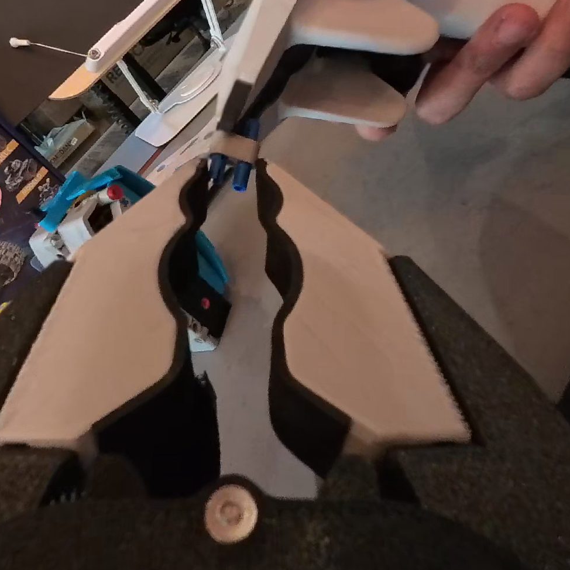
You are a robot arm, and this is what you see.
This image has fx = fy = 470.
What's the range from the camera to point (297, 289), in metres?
0.10 metres

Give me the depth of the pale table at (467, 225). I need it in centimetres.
24 centimetres

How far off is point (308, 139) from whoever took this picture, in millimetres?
370 millimetres

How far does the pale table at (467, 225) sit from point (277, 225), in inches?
6 inches

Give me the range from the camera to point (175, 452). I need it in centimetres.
23 centimetres

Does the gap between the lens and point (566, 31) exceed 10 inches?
no

